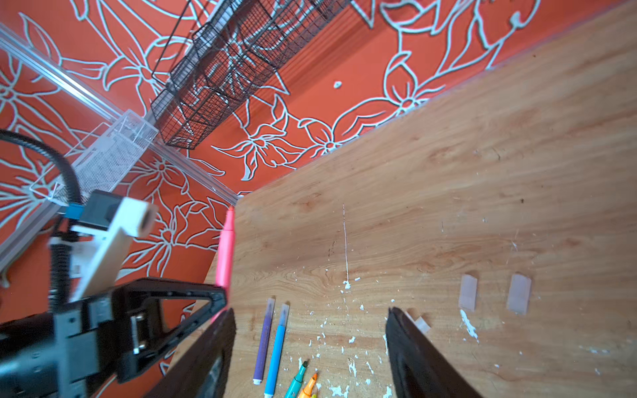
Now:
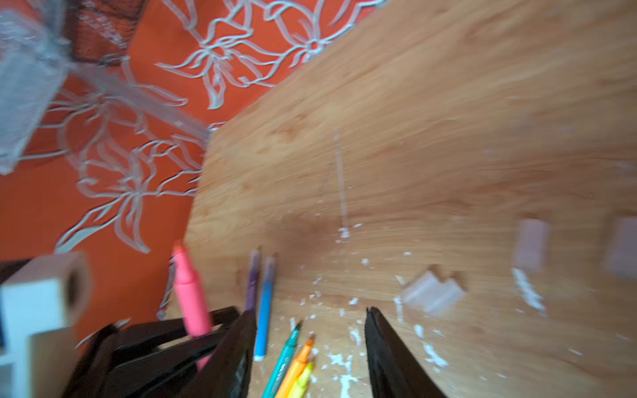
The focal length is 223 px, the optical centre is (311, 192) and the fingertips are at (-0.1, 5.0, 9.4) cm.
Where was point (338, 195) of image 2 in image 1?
[343, 255]
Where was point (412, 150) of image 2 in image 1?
[396, 226]
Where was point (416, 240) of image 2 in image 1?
[398, 291]
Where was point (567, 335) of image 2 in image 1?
[491, 354]
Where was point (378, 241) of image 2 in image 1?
[371, 291]
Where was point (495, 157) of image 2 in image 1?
[448, 235]
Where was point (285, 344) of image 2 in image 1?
[293, 380]
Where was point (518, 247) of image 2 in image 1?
[461, 295]
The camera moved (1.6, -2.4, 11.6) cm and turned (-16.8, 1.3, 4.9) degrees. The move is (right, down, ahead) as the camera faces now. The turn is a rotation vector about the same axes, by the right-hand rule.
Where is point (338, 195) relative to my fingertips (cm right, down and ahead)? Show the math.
Match in image 1: (343, 255)
Lens distortion: small, but non-square pixels can throw off triangulation
Depth ≈ 32.1 cm
Right of the camera ≈ 4.0 cm
Down from the camera ≈ 0.3 cm
From the fingertips = (right, down, depth) - fingertips = (4.0, 0.3, 32.1) - (-0.1, 5.0, 9.4) = (4.1, -4.7, 22.7) cm
Between the fingers? no
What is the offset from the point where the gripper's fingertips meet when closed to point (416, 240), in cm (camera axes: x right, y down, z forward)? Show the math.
Match in image 1: (398, 291)
Lens distortion: small, but non-square pixels can throw off triangulation
Depth ≈ 23.4 cm
Right of the camera ≈ 11.0 cm
Down from the camera ≈ 4.8 cm
From the fingertips = (right, down, depth) - fingertips = (11.0, 4.8, 23.4) - (-0.1, 5.0, 9.4) = (11.1, -0.2, 14.0) cm
Between the fingers? no
